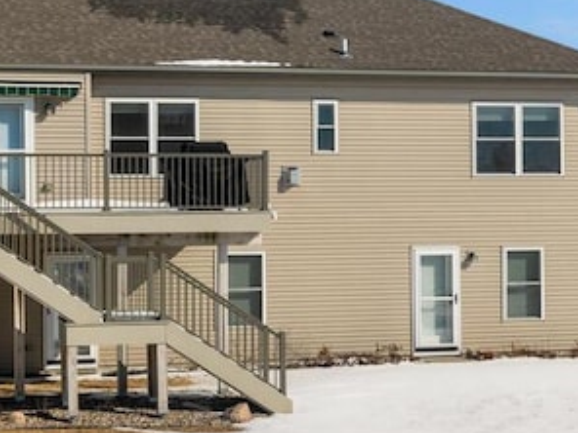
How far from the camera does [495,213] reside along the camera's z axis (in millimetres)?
23555

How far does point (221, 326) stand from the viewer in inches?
748

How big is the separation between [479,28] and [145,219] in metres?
10.7

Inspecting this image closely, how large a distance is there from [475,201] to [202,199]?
644 cm

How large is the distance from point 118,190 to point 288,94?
4.04 meters

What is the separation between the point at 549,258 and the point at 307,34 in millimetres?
6990

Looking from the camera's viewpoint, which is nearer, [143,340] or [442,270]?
[143,340]

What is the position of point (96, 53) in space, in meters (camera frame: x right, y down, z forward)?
(-3.71, -3.15, 21.14)

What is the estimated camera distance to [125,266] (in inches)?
816

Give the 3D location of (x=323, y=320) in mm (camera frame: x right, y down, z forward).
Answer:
(682, 2104, 22523)

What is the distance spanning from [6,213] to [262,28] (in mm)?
8706

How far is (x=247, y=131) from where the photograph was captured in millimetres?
21996

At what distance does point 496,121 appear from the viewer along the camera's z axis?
23620 mm

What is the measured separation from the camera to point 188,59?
2162cm

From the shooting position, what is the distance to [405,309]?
23053 mm

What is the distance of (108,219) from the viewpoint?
59.2 feet

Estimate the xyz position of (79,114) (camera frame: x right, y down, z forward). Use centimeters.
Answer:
(-399, -195, 2080)

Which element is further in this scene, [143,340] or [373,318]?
[373,318]

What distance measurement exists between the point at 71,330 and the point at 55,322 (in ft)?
17.2

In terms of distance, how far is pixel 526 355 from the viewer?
2359cm

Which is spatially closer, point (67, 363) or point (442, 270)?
point (67, 363)
